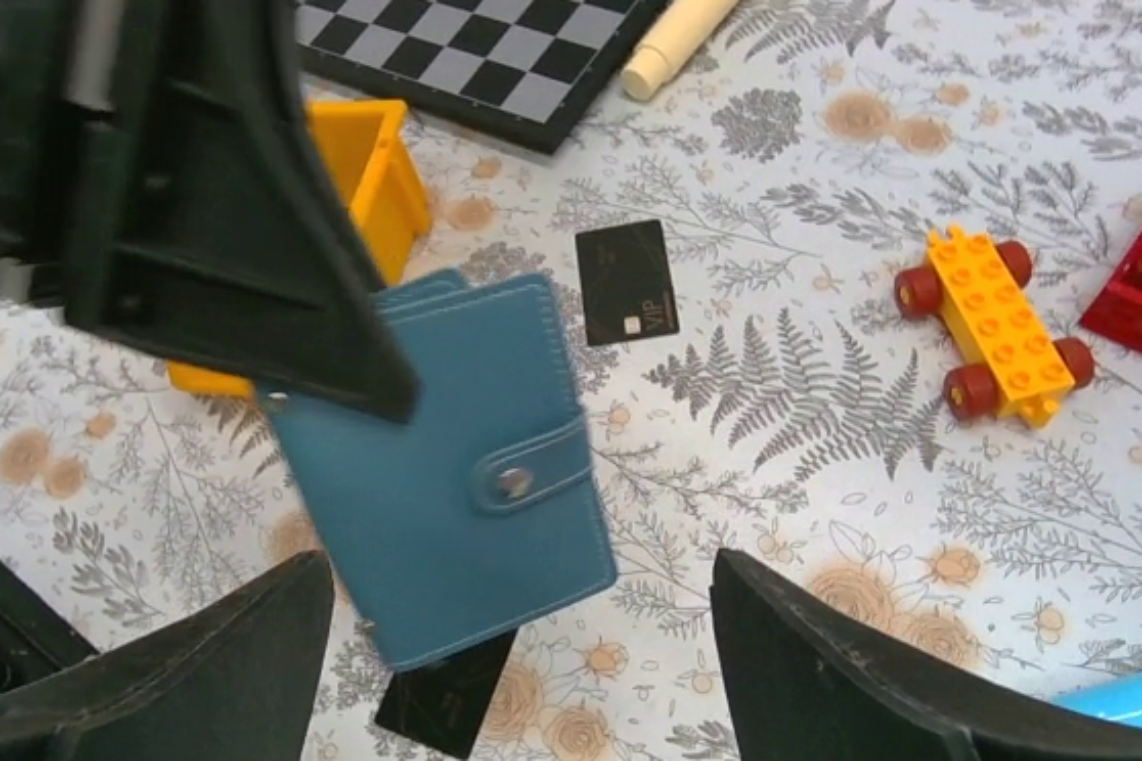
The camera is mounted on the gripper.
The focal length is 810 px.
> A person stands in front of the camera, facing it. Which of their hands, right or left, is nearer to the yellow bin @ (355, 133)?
right
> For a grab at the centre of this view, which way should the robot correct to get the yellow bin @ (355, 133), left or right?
left
